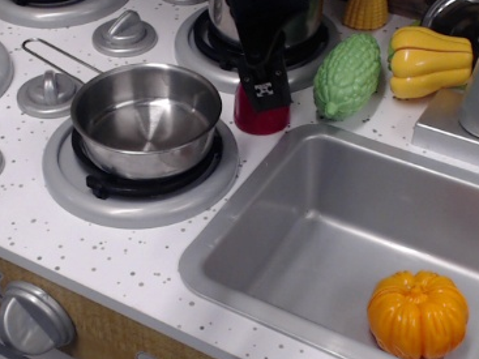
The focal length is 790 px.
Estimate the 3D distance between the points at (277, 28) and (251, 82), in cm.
3.8
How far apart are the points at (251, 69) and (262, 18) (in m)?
0.032
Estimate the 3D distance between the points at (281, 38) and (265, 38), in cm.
8.2
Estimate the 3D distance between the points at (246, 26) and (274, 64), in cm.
3.0
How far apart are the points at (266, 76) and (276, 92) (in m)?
0.032
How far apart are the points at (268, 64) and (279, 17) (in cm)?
3.0
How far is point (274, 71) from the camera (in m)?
0.494
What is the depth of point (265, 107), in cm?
53.4
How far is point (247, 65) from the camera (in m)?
0.494
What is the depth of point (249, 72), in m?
0.494
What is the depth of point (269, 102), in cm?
53.0
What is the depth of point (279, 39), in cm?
56.2
